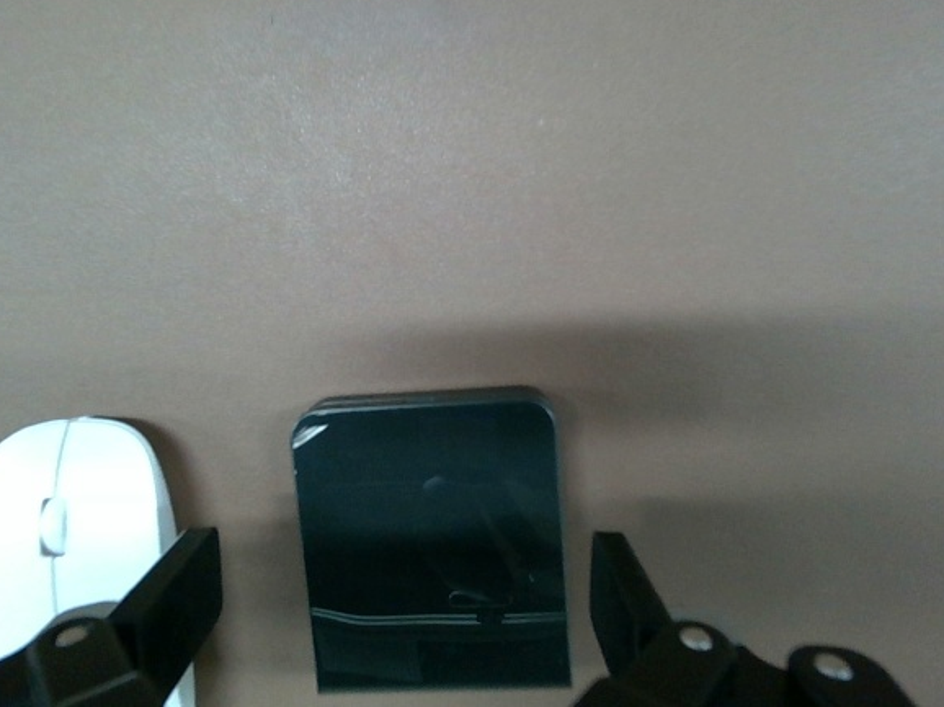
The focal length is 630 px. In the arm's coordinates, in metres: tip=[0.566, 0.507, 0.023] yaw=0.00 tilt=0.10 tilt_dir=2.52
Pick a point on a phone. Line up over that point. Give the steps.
Phone: pixel (430, 536)
Where the gripper would land: (415, 536)
Offset right in the image ≈ 0.004 m
Offset up in the image ≈ 0.000 m
Image right, in the arm's axes = (cos(yaw), sin(yaw)) = (cos(0.00), sin(0.00)) = (1.000, 0.000)
Image up, in the arm's axes = (-sin(yaw), cos(yaw)) = (0.000, 1.000)
Move = offset right * image right + offset up * image up = 0.004 * (1.000, 0.000) + 0.000 * (0.000, 1.000) = (0.004, 0.000) m
New position = tip + move = (0.566, 0.507) + (0.004, 0.000) = (0.570, 0.507) m
Distance to move = sqrt(0.004^2 + 0.000^2) = 0.004 m
Lined up already (within 0.02 m)? 0.004 < 0.02, so yes
